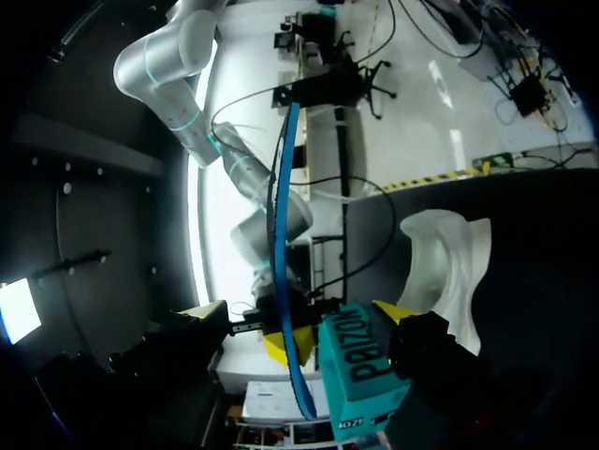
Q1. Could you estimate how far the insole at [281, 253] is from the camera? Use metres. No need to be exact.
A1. 0.10

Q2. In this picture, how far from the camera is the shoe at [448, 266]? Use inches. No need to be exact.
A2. 7

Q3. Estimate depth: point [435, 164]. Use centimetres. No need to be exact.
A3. 109

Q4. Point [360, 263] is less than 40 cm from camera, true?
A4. no

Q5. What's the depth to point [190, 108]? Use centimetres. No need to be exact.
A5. 35

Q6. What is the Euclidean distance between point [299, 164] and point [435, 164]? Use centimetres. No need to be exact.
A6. 196

